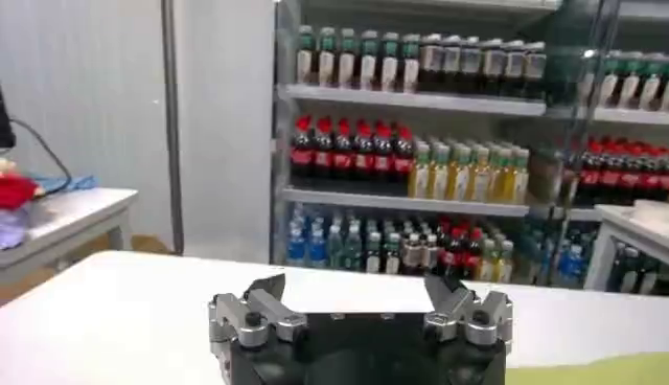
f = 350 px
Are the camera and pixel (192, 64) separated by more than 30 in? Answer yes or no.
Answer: yes
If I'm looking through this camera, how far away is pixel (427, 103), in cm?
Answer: around 117.6 cm
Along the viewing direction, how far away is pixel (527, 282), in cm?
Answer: around 125.2 cm
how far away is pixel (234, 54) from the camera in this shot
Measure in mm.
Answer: around 1671 mm
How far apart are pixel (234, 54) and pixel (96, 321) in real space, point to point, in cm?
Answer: around 154.2 cm
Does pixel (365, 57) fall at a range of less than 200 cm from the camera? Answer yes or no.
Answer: yes
